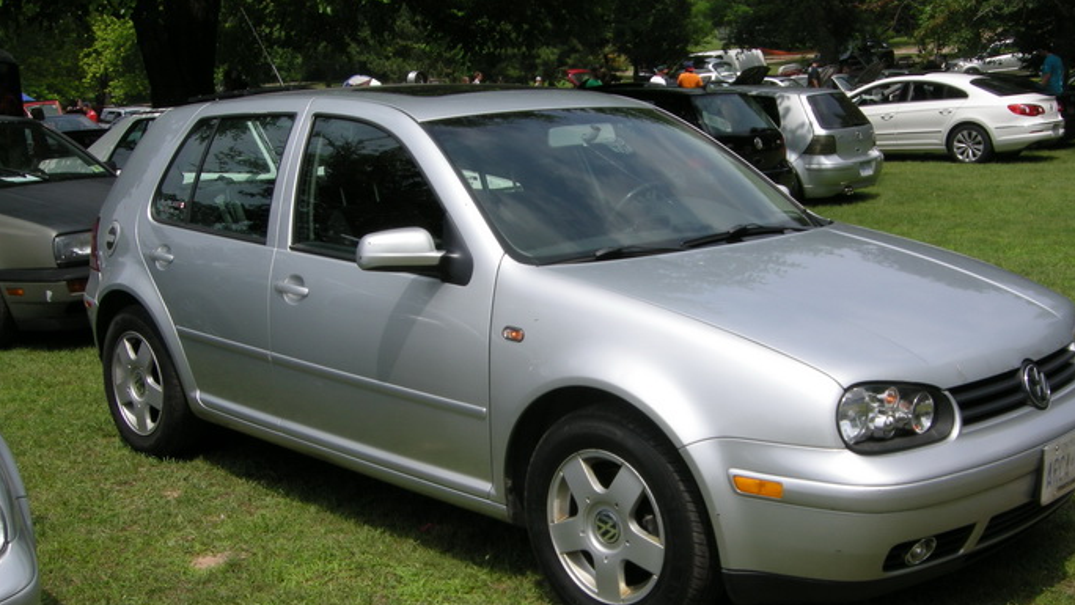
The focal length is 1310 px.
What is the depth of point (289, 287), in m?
4.197
